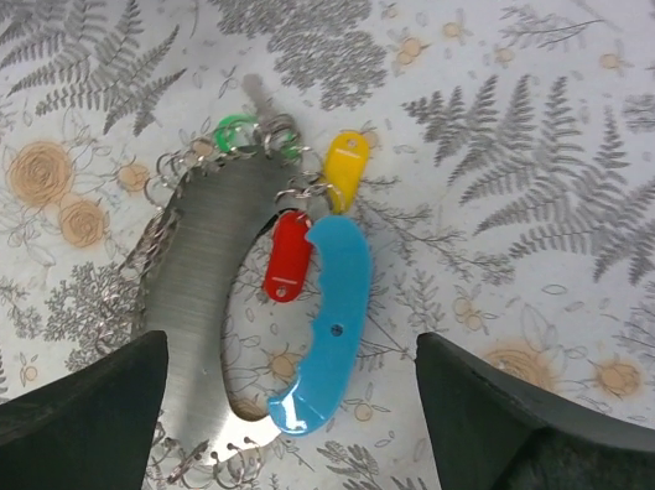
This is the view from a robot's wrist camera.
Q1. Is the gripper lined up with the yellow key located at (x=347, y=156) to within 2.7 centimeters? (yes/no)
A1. no

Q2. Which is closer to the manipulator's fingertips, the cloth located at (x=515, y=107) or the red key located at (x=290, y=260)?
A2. the red key

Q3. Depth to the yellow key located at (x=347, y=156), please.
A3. around 26.4 centimeters

